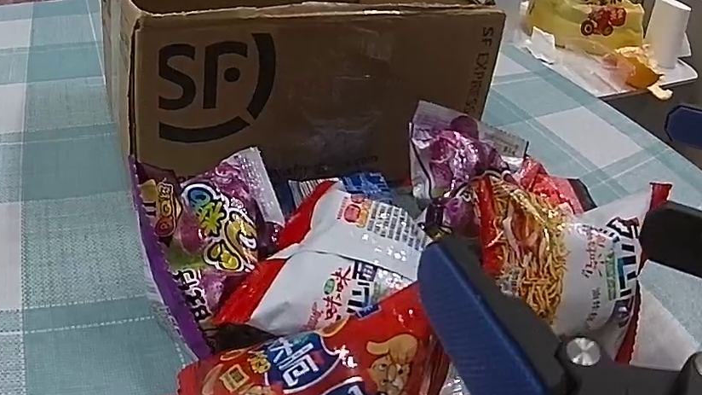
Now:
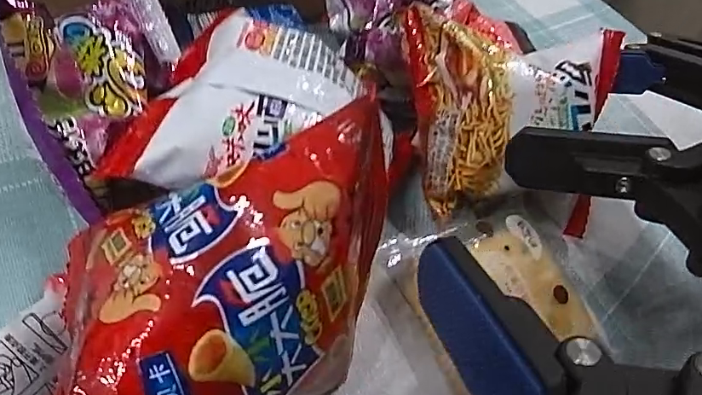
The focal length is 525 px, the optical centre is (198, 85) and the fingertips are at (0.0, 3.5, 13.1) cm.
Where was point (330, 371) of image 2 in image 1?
out of view
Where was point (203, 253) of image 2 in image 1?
[311, 386]
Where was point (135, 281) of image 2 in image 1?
out of view
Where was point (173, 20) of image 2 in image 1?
[276, 184]
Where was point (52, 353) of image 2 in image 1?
out of view
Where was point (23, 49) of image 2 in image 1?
[155, 209]
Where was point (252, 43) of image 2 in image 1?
[350, 215]
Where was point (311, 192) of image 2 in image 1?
[396, 342]
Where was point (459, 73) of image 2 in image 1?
[522, 235]
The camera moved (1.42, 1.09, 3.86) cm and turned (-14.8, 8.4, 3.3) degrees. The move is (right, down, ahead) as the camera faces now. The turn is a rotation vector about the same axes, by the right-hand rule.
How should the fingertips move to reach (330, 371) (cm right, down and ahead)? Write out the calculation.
In image 1: out of view, so can't triangulate
Estimated depth ≈ 13.1 cm
Right of the camera ≈ 3.8 cm
Down from the camera ≈ 8.2 cm
From the fingertips = (right, down, depth) − fingertips = (3.8, 8.2, 13.1) − (0.0, 3.5, 13.1) = (3.8, 4.7, 0.0) cm
Between the fingers? no
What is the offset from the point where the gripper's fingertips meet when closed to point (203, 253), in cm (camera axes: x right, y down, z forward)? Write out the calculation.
In image 1: (311, 386)
Lens distortion: too large to triangulate
Estimated depth ≈ 11.4 cm
Right of the camera ≈ 0.1 cm
Down from the camera ≈ 3.8 cm
From the fingertips = (right, down, depth) − fingertips = (0.1, 3.8, 11.4) − (0.0, 3.5, 13.1) = (0.1, 0.3, -1.7) cm
Between the fingers? yes
